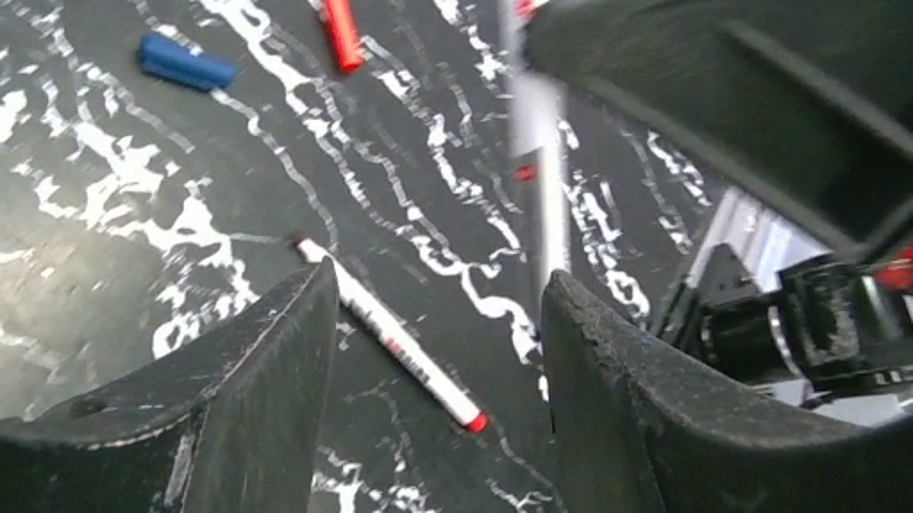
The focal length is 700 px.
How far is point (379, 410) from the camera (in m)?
0.32
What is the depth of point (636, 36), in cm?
12.5
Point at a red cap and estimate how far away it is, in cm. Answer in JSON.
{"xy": [343, 31], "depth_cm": 38.3}
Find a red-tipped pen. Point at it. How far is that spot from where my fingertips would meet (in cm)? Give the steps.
Where the fingertips would meet: pixel (434, 287), depth: about 14.9 cm
Red-tipped pen: pixel (392, 338), depth: about 33.3 cm
Forward = object depth - fingertip depth = 33.3 - 14.9 = 18.4 cm
Right of the fingertips: about -2.2 cm
Down from the fingertips: about 4.8 cm
Straight-line distance = sqrt(forward^2 + right^2 + down^2) = sqrt(18.4^2 + (-2.2)^2 + 4.8^2) = 19.1 cm
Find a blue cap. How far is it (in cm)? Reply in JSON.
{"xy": [184, 61], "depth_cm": 31.3}
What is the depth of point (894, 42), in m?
0.13
